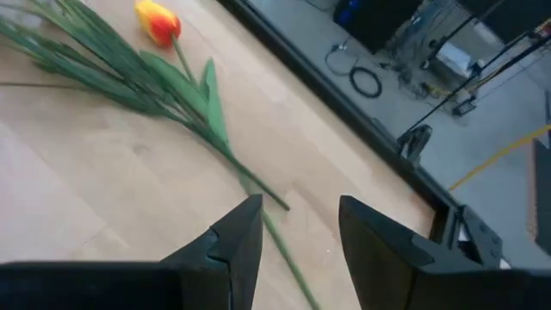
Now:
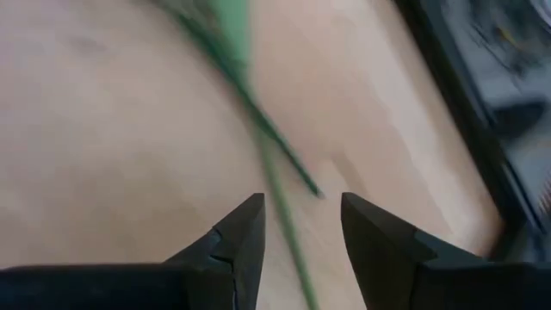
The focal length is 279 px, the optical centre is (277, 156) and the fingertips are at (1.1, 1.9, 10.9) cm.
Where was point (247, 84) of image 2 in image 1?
[230, 152]
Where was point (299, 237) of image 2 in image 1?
[283, 240]
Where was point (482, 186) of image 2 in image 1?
[413, 192]
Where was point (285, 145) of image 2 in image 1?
[262, 184]
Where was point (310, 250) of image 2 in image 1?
[293, 247]
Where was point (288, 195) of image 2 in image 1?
[268, 213]
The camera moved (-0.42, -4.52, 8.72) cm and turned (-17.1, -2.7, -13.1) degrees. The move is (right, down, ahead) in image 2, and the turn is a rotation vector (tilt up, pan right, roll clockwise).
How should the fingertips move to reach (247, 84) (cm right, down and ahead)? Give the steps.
Same point in image 1: (230, 152)
Lens distortion: small
With the camera's turn undone = (230, 152) rotated by (17.1, 2.7, 13.1) degrees = (253, 57)
Disparity in y = 57 - 84 = -27 px
Pixels from centre = 57 - 156 = -99 px
Depth = (focal length · move down - pixels from centre · move ahead) / disparity = (279 · (-4.52) - (-99) · 8.72) / (-27) = (-1261.08 - (-863.28)) / (-27) = -397.8 / (-27) = 14.7 cm
Right of the camera = (x - centre x) · depth / focal length = (247 - 277) · 14.7 / 279 = -1.6 cm
Down from the camera = (y - centre y) · depth / focal length = (84 - 156) · 14.7 / 279 = -3.8 cm
Offset = (right, down, depth) - fingertips = (-1.6, -3.8, 14.7) - (1.1, 1.9, 10.9) = (-2.7, -5.7, 3.8) cm
Between the fingers? no
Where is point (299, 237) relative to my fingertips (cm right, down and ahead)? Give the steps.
Same point in image 1: (283, 240)
Lens distortion: small
With the camera's turn undone = (283, 240) rotated by (17.1, 2.7, 13.1) degrees = (286, 156)
Disparity in y = 156 - 237 = -81 px
Pixels from centre = 156 - 156 = 0 px
Depth = (focal length · move down - pixels from centre · move ahead) / disparity = (279 · (-4.52) - 0 · 8.72) / (-81) = (-1261.08 - 0) / (-81) = -1261.08 / (-81) = 15.6 cm
Right of the camera = (x - centre x) · depth / focal length = (299 - 277) · 15.6 / 279 = 1.2 cm
Down from the camera = (y - centre y) · depth / focal length = (237 - 156) · 15.6 / 279 = 4.5 cm
Offset = (right, down, depth) - fingertips = (1.2, 4.5, 15.6) - (1.1, 1.9, 10.9) = (0.1, 2.6, 4.7) cm
Between the fingers? no
